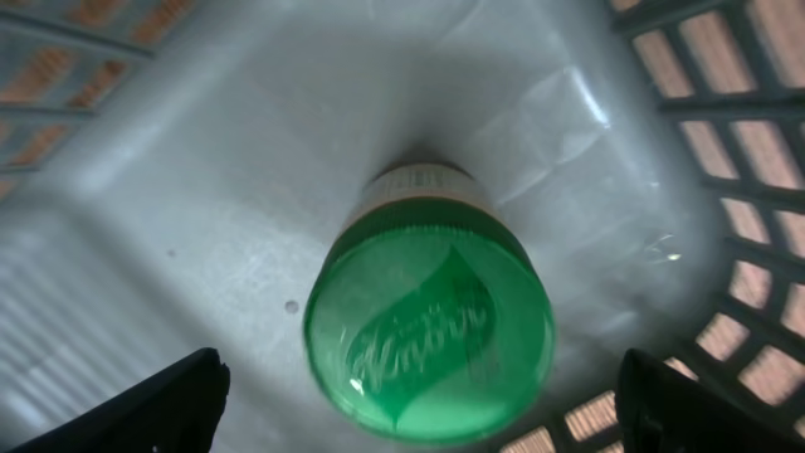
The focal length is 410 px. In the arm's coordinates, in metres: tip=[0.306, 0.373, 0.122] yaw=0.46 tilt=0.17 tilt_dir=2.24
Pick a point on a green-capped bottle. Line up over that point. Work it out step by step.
Green-capped bottle: at (429, 320)
Where the gripper would land: (400, 360)
Gap right in the image ≈ 0.006 m
Gap up in the image ≈ 0.010 m
Image right, in the arm's axes = (cos(yaw), sin(yaw)) = (cos(0.46), sin(0.46)) = (0.896, 0.444)
Image up, in the arm's axes = (-sin(yaw), cos(yaw)) = (-0.444, 0.896)
Move = gap right · image right + gap up · image up = 0.006 · (0.896, 0.444) + 0.010 · (-0.444, 0.896) = (0.001, 0.012) m
Target = tip + move = (0.306, 0.373) + (0.001, 0.012) = (0.307, 0.385) m
Distance to move = √(0.001² + 0.012²) = 0.012 m
Lined up already (within 0.02 m)? 0.012 < 0.02, so yes
